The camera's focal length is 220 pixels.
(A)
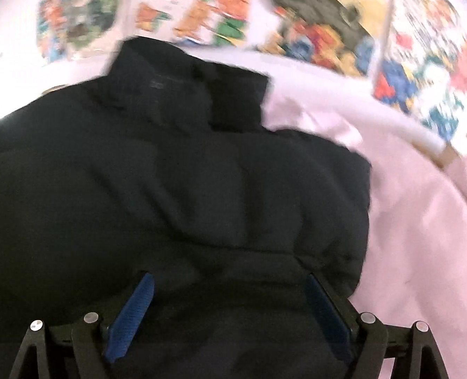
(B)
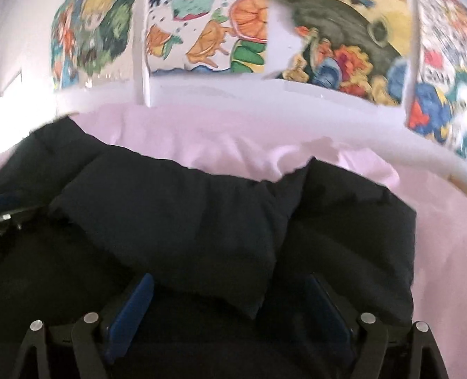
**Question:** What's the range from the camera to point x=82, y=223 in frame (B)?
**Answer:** 11.3 centimetres.

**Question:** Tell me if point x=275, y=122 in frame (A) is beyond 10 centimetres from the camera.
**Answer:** Yep.

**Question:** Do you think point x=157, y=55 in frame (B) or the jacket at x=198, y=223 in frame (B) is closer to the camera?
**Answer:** The jacket at x=198, y=223 in frame (B).

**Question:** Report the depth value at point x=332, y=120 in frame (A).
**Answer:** 32.0 centimetres.

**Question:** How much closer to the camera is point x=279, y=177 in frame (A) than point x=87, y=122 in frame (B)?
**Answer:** 11.7 centimetres.

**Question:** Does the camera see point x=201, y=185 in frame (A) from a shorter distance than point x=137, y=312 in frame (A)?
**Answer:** Nope.

